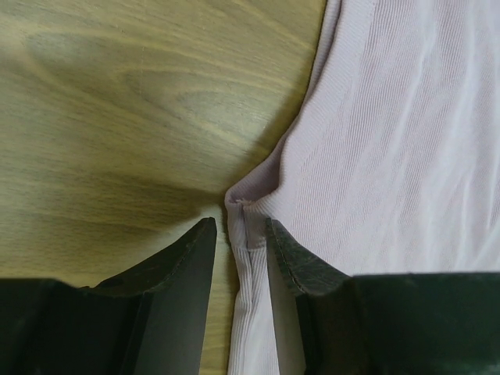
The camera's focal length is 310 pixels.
Right now, the ribbed cloth at [380, 177] is 112 mm from the gripper tips.
